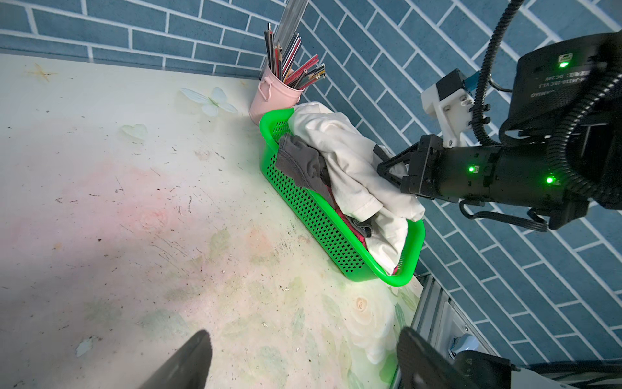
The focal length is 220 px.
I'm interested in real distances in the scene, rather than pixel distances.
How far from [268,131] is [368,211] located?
0.21m

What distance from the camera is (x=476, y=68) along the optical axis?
16.26 inches

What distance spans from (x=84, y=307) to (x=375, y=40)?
66.4 centimetres

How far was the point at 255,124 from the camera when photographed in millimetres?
531

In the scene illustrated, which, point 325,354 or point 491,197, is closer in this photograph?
point 491,197

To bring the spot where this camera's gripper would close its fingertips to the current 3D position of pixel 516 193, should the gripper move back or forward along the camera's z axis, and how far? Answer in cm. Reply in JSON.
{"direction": "forward", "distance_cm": 9.8}

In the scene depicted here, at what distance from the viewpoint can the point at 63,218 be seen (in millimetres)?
249

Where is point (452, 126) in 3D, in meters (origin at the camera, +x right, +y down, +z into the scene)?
(0.177, -0.095, 0.256)

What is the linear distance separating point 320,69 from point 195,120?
28.5cm

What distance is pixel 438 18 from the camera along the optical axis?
42.5cm

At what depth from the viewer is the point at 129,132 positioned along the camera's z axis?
0.35m

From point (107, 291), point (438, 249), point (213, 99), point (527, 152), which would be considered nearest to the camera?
point (527, 152)

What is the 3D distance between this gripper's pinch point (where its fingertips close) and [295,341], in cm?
25.5

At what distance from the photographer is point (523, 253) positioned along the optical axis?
463mm

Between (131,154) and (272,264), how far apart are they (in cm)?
26.7

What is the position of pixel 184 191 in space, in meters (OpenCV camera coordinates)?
(-0.186, -0.031, 0.344)

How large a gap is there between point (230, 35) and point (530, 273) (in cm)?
85.0

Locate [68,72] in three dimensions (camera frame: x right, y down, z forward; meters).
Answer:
(-0.368, -0.207, 0.344)

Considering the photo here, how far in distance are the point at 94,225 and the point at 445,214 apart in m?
0.66

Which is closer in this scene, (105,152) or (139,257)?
(139,257)

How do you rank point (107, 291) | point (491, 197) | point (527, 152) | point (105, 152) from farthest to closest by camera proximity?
point (105, 152), point (107, 291), point (491, 197), point (527, 152)

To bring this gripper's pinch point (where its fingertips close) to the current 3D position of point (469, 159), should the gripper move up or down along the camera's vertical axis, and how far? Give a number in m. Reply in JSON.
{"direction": "up", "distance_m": 0.101}

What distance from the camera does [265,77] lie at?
474 mm

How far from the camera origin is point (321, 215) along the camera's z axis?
38.6 cm

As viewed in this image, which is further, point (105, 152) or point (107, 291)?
point (105, 152)

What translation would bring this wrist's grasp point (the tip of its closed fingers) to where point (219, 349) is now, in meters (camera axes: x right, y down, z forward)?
(-0.100, 0.104, 0.169)

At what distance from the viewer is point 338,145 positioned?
34.0 centimetres
